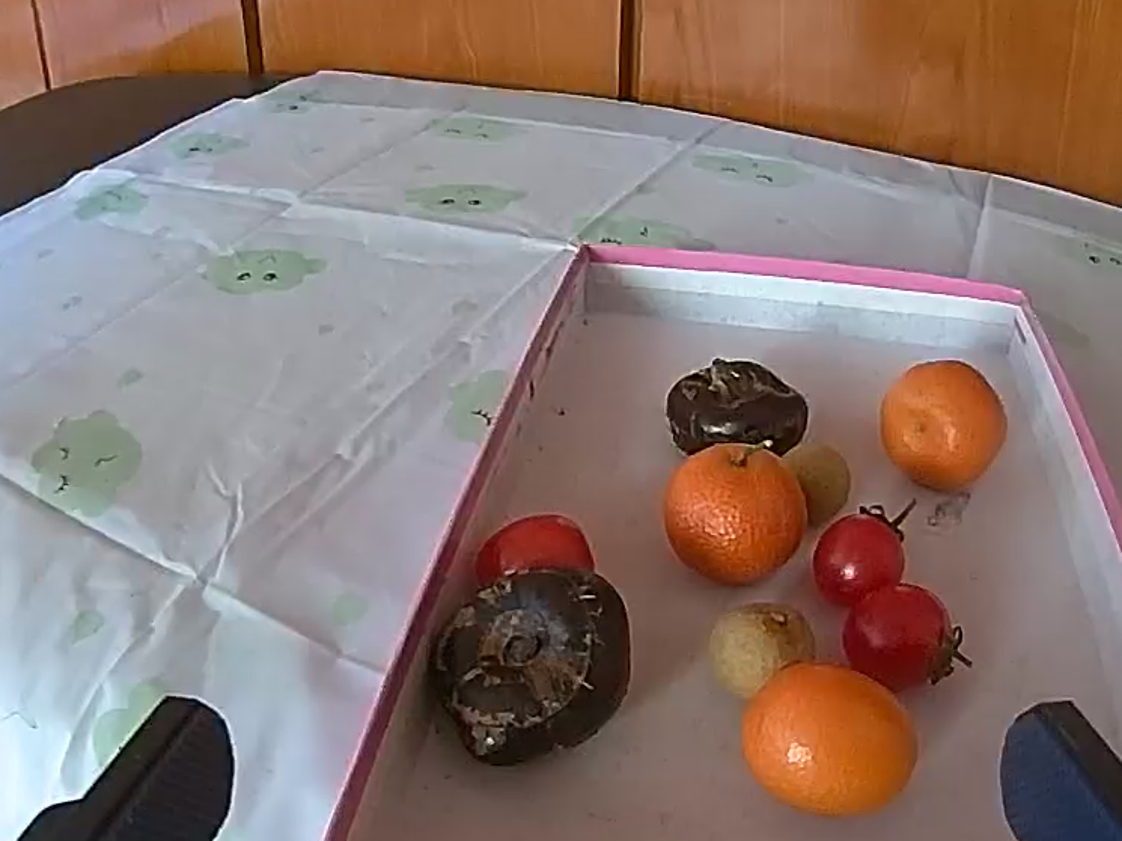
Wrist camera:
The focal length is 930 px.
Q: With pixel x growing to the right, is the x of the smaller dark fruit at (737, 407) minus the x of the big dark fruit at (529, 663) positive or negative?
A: positive
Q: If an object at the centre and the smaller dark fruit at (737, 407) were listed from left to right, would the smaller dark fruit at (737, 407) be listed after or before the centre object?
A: after
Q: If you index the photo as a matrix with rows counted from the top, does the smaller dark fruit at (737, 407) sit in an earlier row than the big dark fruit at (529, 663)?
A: yes
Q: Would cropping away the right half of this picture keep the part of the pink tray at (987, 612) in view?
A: no
